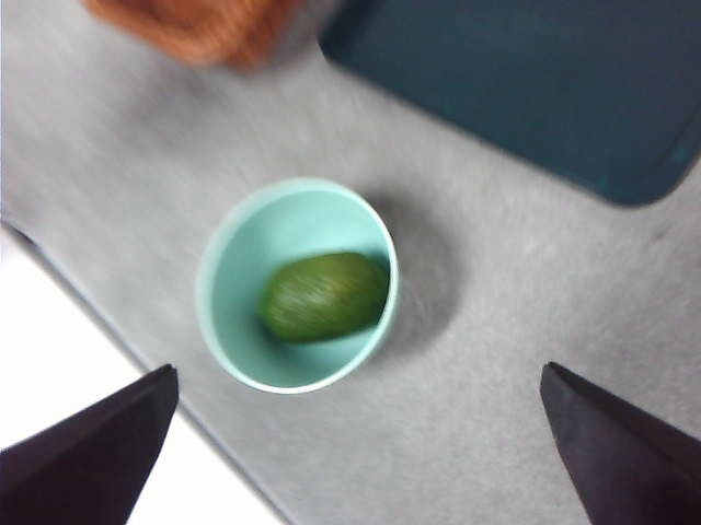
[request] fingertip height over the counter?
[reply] around 17 cm
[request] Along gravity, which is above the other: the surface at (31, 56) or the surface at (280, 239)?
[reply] the surface at (280, 239)
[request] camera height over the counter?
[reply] around 29 cm
